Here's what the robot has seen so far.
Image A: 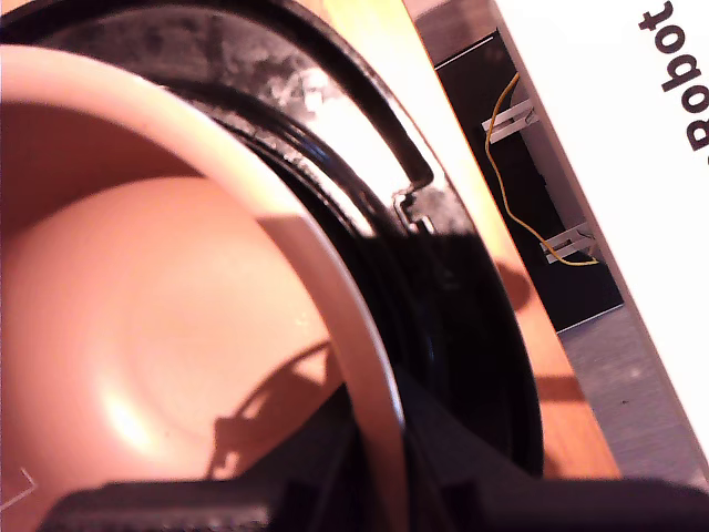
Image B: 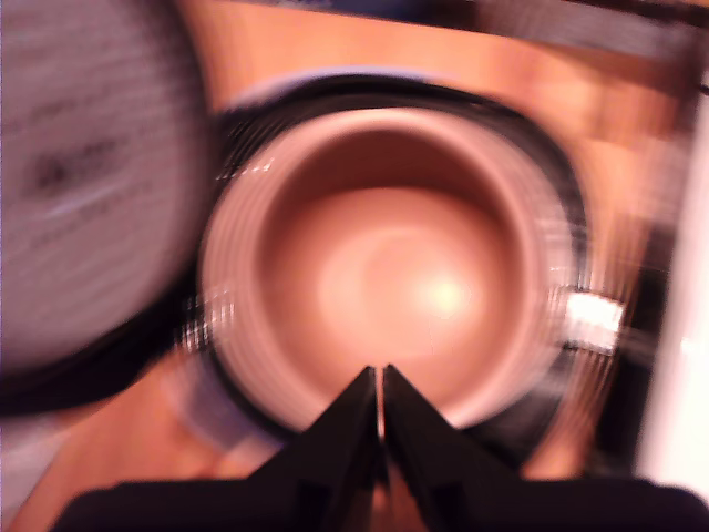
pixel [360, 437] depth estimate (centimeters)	9.7
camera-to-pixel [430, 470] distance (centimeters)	8.1
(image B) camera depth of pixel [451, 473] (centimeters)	7.9
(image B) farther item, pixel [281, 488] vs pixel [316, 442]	pixel [316, 442]
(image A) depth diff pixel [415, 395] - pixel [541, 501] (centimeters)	5.5
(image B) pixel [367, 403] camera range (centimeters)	10.8
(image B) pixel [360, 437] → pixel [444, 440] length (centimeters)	1.6
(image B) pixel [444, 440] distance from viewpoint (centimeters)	9.0
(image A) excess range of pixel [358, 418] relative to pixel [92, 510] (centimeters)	4.5
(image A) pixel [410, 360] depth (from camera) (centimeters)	14.7
